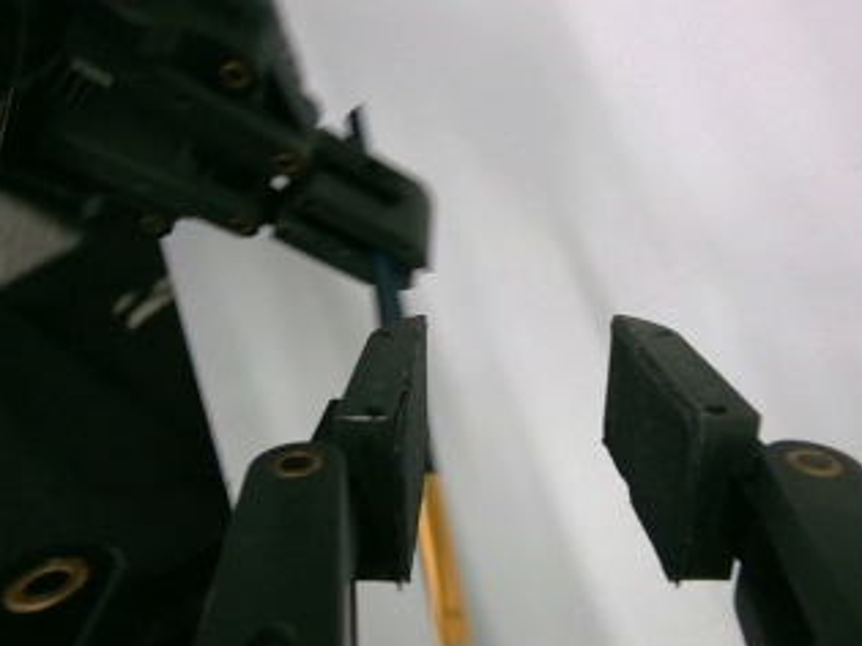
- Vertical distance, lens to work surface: 0.237 m
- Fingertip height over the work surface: 0.125 m
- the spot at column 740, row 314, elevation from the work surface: 0.000 m
